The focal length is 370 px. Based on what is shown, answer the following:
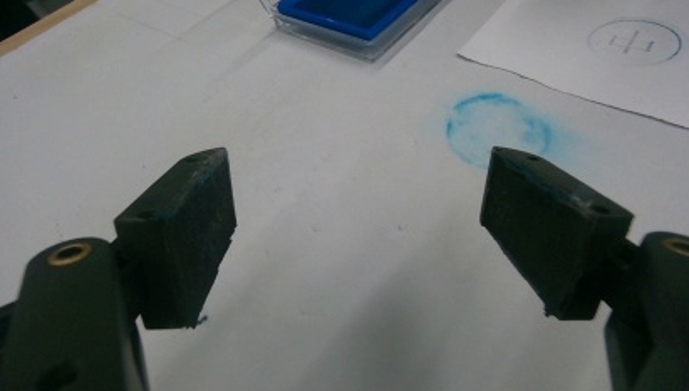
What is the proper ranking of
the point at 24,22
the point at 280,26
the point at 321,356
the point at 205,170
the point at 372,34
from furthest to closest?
1. the point at 24,22
2. the point at 280,26
3. the point at 372,34
4. the point at 321,356
5. the point at 205,170

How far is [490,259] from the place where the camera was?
0.449ft

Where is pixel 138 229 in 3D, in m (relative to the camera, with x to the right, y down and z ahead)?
(-0.040, 0.007, 0.071)

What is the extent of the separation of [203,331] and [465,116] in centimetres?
15.2

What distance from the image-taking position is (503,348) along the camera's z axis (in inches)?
4.69

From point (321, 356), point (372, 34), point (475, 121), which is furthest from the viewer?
point (372, 34)

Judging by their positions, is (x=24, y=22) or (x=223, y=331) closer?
(x=223, y=331)

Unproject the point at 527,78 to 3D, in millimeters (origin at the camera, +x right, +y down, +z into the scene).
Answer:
(94, -61, 188)

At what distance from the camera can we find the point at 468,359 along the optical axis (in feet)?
0.390

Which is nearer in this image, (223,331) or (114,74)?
(223,331)

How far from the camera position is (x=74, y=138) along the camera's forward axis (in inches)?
8.86

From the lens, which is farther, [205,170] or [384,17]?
[384,17]

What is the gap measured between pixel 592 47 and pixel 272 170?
0.180 meters

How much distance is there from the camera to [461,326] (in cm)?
12.5

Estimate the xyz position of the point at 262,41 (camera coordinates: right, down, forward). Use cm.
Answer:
(-5.8, -10.8, 25.4)

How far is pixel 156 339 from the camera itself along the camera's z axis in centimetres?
14.0

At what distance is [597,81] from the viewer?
178mm

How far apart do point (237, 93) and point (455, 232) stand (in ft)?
0.512

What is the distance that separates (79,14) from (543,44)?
398 millimetres

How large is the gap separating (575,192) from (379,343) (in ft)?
0.261

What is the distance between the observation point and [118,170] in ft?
0.659

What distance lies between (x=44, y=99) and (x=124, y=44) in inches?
2.84

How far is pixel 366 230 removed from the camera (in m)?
0.153
